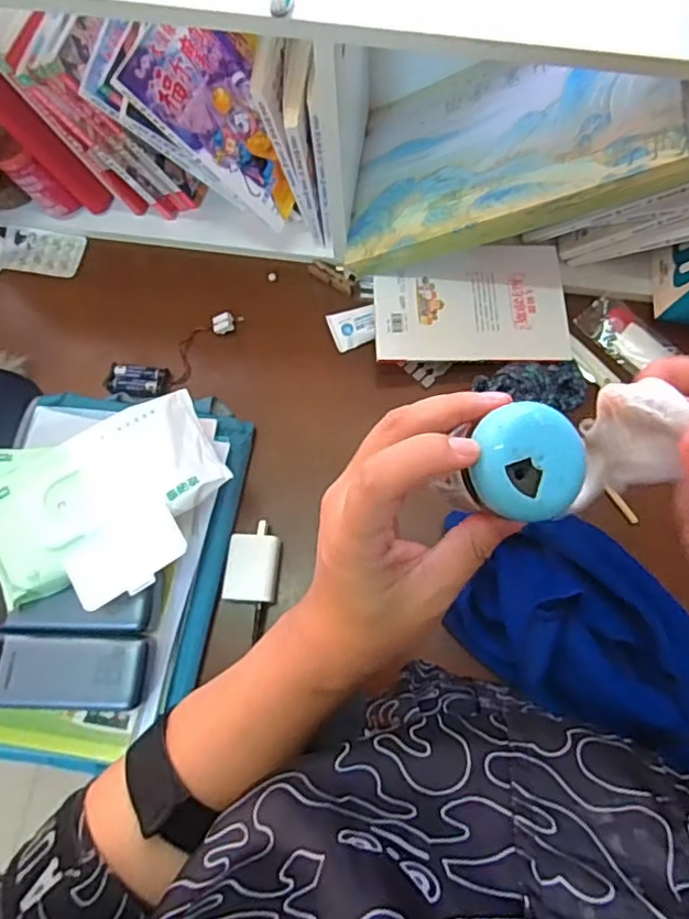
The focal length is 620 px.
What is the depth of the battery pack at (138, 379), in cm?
66.3
